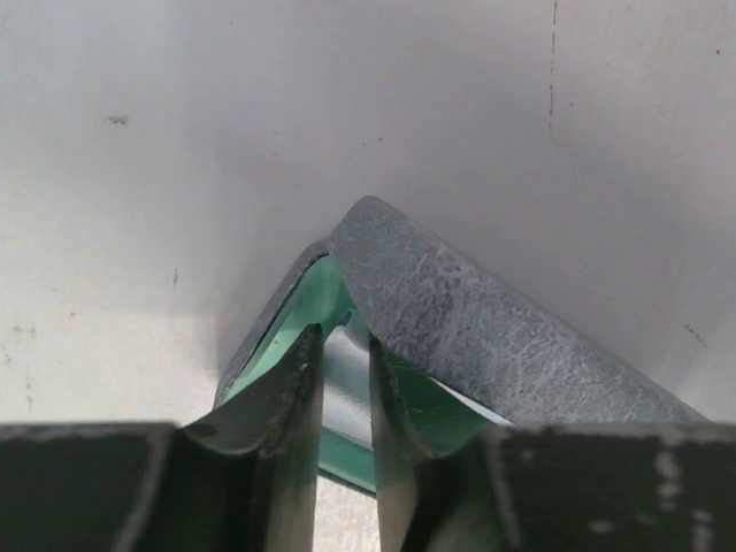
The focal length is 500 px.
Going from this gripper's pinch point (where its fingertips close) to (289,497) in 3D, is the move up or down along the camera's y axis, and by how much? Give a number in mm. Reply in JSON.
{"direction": "down", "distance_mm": 19}

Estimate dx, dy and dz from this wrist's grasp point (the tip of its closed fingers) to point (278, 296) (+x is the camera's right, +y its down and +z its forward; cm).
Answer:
(-2.1, -1.2, 0.1)

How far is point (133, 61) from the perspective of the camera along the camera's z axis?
4.86 inches

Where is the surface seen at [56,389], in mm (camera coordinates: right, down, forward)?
(-97, 35, 150)

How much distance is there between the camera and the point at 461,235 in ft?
0.51

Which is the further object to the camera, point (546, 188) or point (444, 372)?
point (546, 188)

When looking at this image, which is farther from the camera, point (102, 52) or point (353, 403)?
point (353, 403)

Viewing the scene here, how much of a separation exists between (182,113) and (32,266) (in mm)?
61

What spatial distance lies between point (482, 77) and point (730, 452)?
12.8 cm

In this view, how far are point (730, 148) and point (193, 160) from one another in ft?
0.55

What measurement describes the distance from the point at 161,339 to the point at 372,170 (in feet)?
0.27

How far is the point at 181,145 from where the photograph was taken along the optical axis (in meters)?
0.13

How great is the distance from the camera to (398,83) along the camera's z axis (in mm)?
137

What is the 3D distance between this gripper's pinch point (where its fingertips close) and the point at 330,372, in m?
0.02

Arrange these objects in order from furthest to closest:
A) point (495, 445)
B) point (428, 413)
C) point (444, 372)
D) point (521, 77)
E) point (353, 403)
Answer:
point (353, 403)
point (521, 77)
point (444, 372)
point (428, 413)
point (495, 445)

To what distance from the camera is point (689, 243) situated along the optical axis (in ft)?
0.57

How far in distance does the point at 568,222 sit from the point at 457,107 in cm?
5.4

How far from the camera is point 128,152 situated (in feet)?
0.43

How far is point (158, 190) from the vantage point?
13.5cm

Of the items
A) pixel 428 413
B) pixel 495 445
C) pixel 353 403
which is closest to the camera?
pixel 495 445

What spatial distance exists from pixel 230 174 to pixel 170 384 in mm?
71

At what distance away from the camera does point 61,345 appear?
14.5 cm

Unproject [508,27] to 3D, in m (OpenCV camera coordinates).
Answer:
(0.039, -0.069, 0.138)

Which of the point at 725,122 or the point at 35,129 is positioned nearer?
the point at 35,129

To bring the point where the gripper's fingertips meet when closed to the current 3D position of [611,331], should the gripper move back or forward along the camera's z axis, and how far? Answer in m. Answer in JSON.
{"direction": "forward", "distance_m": 0.031}

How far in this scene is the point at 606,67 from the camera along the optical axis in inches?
5.77

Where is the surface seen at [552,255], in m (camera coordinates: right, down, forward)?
(0.061, -0.007, 0.165)
